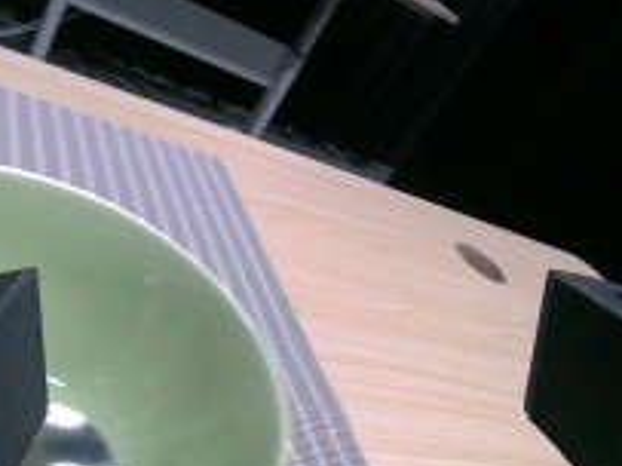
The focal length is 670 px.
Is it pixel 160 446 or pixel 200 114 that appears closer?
pixel 160 446

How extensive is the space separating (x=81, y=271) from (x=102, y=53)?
2.340m

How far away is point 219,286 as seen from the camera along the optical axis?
0.618 feet

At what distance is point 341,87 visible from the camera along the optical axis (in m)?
2.694

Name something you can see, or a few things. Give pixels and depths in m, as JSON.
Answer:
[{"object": "metal spoon", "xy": [59, 464], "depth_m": 0.173}, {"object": "bowl", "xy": [87, 295], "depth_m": 0.192}]

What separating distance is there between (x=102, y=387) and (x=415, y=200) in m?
0.444

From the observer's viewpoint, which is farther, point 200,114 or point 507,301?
point 200,114

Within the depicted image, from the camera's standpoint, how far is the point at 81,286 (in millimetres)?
191

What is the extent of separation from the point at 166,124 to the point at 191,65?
2163mm

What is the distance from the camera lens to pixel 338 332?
0.347m

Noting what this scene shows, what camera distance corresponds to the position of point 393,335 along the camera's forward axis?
1.245 feet

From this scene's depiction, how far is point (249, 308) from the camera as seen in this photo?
319 mm

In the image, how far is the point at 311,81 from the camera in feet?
8.689

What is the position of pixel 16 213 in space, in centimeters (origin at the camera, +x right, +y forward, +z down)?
(-8.2, 17.9, -0.6)

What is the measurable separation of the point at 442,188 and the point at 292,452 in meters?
1.629

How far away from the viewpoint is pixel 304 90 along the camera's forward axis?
266.7cm

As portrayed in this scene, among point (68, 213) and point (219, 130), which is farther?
point (219, 130)

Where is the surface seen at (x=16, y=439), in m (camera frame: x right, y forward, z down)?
(-0.038, 0.081, 0.027)
